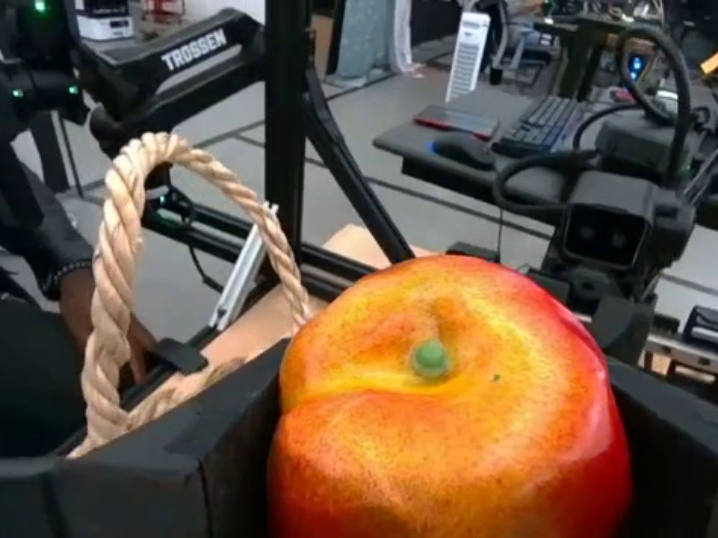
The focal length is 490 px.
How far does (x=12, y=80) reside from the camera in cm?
51.1

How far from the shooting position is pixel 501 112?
1077 mm

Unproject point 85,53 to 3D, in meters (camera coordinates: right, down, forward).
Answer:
(-0.308, -0.243, 0.565)

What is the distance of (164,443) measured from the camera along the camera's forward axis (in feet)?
0.204

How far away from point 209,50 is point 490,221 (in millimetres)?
2167

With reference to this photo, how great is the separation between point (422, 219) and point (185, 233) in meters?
1.975

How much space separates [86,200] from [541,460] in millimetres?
2561

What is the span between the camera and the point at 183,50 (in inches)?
24.50

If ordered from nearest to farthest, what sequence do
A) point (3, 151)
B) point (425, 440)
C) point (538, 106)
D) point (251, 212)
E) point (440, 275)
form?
point (425, 440) → point (440, 275) → point (251, 212) → point (3, 151) → point (538, 106)

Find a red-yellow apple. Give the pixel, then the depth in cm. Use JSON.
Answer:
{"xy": [445, 405], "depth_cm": 7.1}

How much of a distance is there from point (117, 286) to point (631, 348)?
0.252m

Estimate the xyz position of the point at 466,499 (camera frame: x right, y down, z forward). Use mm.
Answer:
(14, 30, 63)

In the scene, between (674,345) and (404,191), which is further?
(404,191)

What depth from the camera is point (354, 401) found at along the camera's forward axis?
0.074 m

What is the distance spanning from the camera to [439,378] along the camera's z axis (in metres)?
0.076

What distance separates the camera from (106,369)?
0.534 feet

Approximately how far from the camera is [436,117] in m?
0.994

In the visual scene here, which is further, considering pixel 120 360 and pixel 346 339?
pixel 120 360
